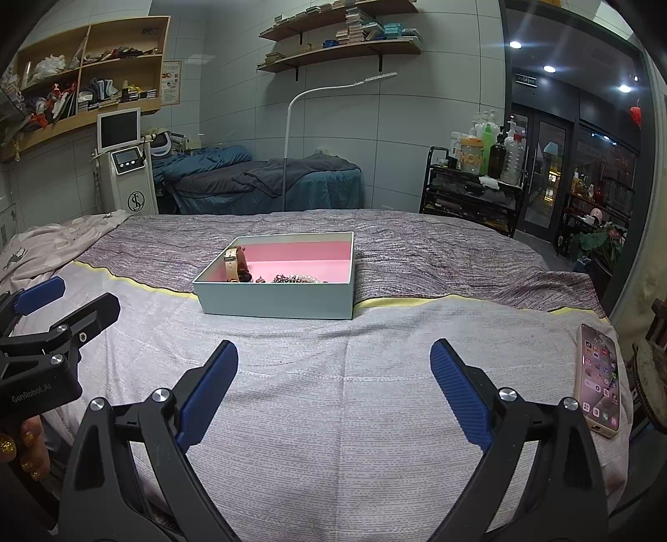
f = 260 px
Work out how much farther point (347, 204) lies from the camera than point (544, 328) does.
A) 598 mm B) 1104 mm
B

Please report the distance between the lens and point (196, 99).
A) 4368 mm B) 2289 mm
B

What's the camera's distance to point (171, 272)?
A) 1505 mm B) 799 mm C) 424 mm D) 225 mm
C

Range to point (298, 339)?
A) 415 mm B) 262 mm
B

